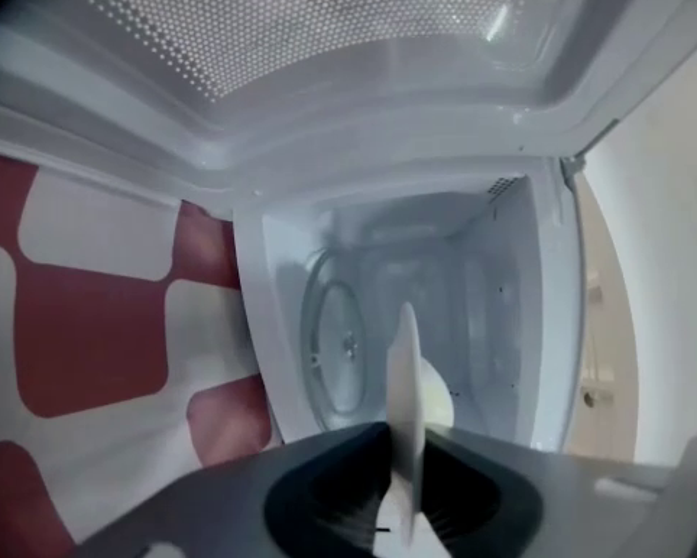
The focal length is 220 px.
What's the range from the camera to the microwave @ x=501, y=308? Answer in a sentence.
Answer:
It's 8.7 inches away.
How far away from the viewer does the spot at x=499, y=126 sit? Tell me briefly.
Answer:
About 3.2 inches from the camera.
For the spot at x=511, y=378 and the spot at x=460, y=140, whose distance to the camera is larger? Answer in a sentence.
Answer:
It's the spot at x=511, y=378.
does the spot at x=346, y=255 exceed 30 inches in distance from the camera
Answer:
nope
